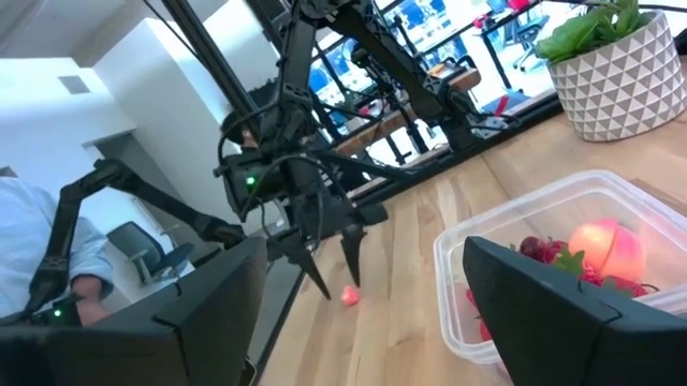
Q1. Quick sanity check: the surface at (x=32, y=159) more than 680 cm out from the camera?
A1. No.

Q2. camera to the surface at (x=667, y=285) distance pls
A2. ~26.1 cm.

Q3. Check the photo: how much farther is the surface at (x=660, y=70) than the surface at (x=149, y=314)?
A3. ~36.6 cm.

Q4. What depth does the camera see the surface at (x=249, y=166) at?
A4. ~44.3 cm.

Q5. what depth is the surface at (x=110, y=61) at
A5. ~379.1 cm.

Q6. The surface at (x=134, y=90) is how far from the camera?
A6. ~386.2 cm.

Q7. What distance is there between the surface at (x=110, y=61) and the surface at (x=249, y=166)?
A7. ~436.8 cm.

